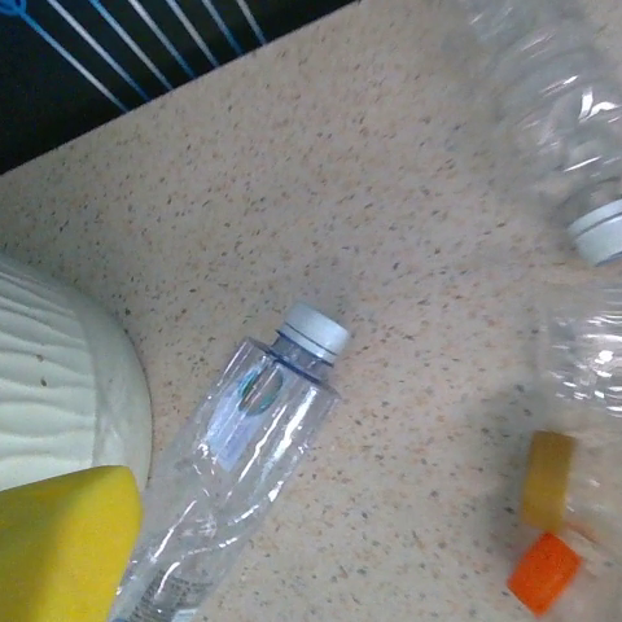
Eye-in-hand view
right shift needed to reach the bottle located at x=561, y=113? yep
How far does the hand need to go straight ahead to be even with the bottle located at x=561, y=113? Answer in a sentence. That'd be 169 millimeters.
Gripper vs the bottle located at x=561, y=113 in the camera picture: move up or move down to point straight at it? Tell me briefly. Up.
